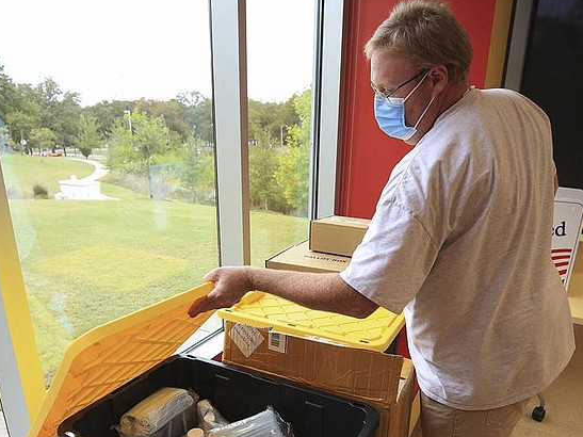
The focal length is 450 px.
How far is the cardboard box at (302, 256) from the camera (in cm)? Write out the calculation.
Opposite edges: (266, 259), (346, 266)
Actual size ≈ 29.5 cm
Size in the image = √((346 − 266)² + (266 − 259)²) = 80 px
Distance from the camera = focal length × actual size / size in the image = 450 × 29.5 / 80 = 165.9 cm
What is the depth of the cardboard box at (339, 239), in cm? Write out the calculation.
Opposite edges: (309, 225), (368, 225)
Actual size ≈ 23.1 cm
Size in the image = 368 − 309 = 59 px
Distance from the camera = focal length × actual size / size in the image = 450 × 23.1 / 59 = 176.2 cm
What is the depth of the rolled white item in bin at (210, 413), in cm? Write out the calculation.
Opposite edges: (198, 400), (220, 427)
Actual size ≈ 8.6 cm
Size in the image = √((220 − 198)² + (427 − 400)²) = 35 px
Distance from the camera = focal length × actual size / size in the image = 450 × 8.6 / 35 = 110.6 cm
